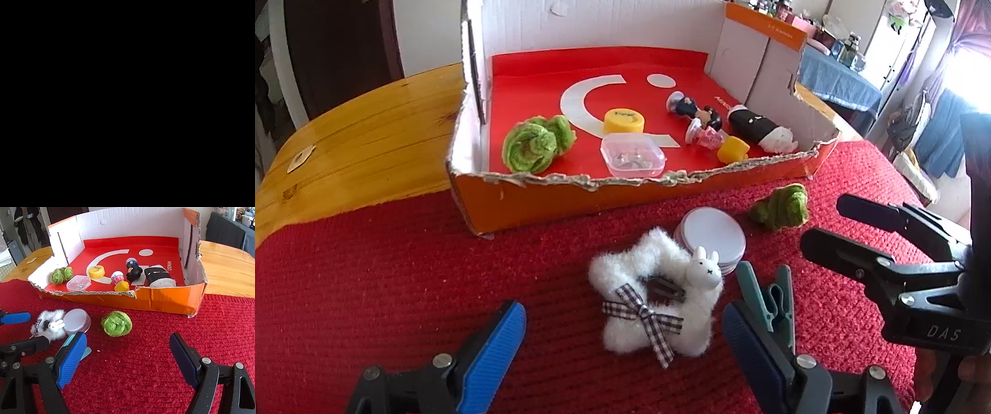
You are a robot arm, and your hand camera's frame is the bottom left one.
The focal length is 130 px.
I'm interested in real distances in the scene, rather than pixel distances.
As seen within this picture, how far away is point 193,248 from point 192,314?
0.110 m

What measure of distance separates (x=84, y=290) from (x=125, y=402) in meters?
0.170

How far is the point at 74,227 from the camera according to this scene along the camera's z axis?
0.265 meters

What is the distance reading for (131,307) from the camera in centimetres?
16.4

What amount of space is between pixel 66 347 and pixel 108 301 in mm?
79

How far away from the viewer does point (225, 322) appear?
136mm

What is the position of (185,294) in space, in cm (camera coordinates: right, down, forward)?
(5.8, -1.5, 11.8)

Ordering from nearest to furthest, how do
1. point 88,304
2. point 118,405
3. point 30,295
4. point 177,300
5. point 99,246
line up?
point 118,405, point 177,300, point 88,304, point 30,295, point 99,246

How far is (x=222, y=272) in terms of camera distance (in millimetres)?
213

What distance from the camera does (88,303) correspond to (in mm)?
182

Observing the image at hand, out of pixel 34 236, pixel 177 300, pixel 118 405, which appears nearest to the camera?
pixel 118 405

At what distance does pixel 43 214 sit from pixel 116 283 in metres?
1.947

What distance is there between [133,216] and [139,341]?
0.887 feet

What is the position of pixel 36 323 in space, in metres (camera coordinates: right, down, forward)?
(-0.131, 0.023, 0.152)

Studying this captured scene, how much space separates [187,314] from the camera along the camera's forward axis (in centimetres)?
15.2

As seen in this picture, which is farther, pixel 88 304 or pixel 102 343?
pixel 88 304

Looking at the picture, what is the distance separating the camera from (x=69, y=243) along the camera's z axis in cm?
26.5

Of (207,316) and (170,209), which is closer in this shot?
(207,316)

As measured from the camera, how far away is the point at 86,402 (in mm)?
101

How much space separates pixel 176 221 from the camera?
21.9 cm

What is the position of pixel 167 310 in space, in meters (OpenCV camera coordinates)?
(0.048, 0.000, 0.152)

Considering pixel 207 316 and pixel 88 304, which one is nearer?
pixel 207 316

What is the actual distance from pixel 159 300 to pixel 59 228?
0.878 ft
